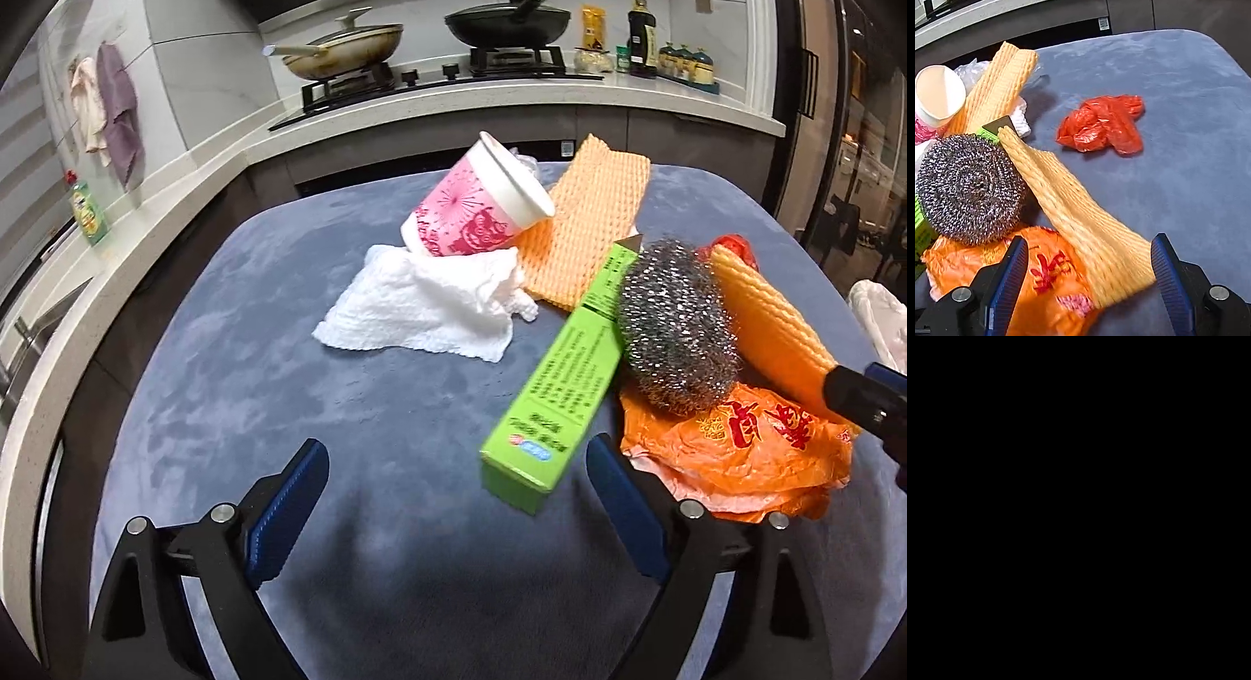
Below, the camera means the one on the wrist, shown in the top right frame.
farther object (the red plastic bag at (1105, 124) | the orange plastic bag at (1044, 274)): red plastic bag
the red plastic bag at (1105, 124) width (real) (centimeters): 6
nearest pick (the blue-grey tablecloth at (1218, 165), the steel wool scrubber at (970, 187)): steel wool scrubber
